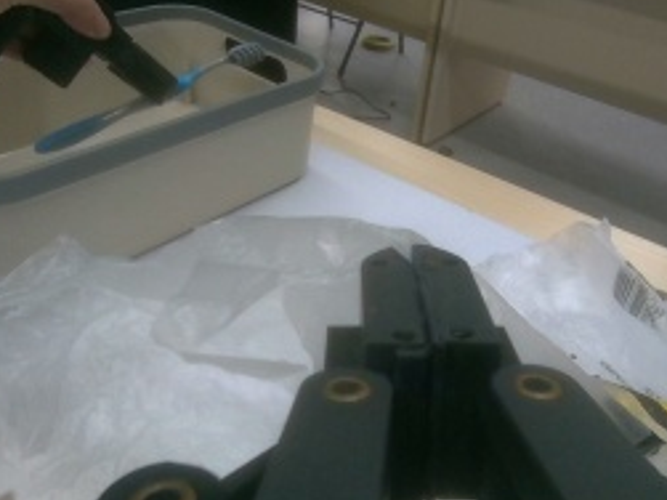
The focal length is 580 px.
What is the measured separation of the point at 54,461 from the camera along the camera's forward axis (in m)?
0.263

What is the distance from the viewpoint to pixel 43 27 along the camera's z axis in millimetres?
326

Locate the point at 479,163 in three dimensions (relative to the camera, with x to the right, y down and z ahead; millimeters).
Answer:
(478, -281, 1867)

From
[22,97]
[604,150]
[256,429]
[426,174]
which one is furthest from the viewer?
[604,150]

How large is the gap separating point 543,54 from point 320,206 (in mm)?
1337

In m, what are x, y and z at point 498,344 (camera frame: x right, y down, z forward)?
(0.022, 0.013, 0.077)

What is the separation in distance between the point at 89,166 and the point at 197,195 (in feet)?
0.285

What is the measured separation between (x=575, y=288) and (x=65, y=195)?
11.34 inches

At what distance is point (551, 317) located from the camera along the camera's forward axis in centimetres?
32.6

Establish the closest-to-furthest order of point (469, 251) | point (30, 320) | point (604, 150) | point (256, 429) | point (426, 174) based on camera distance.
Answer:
point (256, 429) → point (30, 320) → point (469, 251) → point (426, 174) → point (604, 150)

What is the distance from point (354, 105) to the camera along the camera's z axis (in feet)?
7.006

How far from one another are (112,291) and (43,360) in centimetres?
5.9

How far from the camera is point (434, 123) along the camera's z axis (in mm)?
1895

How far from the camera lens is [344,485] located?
54 millimetres

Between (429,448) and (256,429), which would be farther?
(256,429)

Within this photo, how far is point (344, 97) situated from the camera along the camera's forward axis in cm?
218.2

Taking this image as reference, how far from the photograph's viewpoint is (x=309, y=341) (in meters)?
0.322

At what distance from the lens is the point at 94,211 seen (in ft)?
1.102

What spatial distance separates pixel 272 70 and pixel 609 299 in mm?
311

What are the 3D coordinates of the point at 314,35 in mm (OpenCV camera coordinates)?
(-79, -949, 2577)

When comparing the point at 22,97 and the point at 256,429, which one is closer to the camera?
the point at 256,429

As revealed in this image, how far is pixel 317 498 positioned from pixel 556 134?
2.229 meters

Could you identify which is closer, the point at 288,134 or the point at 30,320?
the point at 30,320
